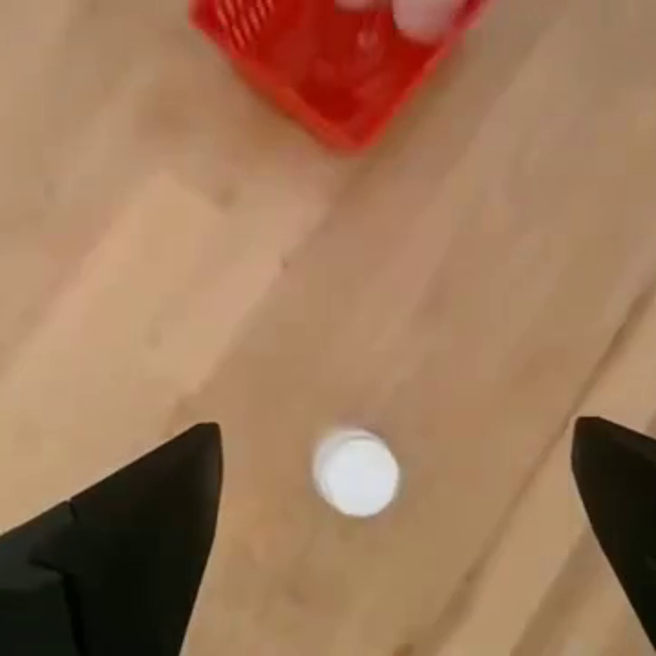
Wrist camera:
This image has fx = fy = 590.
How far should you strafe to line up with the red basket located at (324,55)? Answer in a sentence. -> It's 0.020 meters to the left.
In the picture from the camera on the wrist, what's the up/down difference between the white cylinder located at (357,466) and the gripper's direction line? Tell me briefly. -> Looks like 0.095 meters down.
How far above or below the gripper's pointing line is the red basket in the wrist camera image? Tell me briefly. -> 0.092 meters up.
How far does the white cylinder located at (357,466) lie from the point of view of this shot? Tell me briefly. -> Estimated at 0.274 meters.
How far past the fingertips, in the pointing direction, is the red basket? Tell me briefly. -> About 0.294 meters.
